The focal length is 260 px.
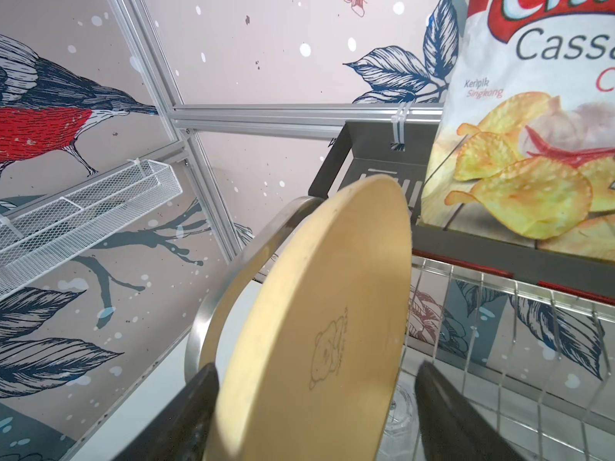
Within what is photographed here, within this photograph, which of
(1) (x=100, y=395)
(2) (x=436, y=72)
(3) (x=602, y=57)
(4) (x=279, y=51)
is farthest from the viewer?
(1) (x=100, y=395)

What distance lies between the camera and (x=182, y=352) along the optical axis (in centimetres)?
59.5

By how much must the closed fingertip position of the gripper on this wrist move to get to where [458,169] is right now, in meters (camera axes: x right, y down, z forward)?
(0.130, -0.100, 0.126)

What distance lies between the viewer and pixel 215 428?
0.066m

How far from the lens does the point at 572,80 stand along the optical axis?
0.536ft

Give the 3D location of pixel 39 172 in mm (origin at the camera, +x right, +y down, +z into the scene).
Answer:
(-416, -85, 422)

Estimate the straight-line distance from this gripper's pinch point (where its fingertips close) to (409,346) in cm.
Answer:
51.2

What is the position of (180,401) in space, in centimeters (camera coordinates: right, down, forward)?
(-3.6, 4.5, 7.6)

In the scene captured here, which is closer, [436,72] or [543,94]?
[543,94]

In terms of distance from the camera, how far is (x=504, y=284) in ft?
0.674

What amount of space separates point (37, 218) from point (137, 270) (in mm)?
202

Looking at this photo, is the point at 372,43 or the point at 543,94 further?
the point at 372,43

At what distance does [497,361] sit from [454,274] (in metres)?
0.371

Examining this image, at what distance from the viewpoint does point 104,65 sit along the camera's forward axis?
0.454 meters

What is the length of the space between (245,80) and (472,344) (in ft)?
1.962

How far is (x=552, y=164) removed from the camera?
179mm

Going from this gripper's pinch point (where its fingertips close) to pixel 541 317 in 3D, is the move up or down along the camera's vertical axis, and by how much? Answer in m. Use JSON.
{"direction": "down", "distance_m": 0.076}

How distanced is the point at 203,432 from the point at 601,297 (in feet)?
0.834

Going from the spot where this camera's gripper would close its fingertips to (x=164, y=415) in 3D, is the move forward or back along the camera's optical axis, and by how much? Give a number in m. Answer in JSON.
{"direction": "back", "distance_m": 0.024}

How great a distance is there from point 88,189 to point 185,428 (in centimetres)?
50.3

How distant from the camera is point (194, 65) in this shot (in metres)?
0.470

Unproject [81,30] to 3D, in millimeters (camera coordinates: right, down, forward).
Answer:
(-356, -296, 422)

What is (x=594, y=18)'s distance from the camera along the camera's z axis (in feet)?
0.500

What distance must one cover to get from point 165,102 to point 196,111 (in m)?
0.080

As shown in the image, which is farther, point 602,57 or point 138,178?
point 138,178

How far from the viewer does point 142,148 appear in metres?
0.530

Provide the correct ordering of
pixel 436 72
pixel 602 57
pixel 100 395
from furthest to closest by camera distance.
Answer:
1. pixel 100 395
2. pixel 436 72
3. pixel 602 57
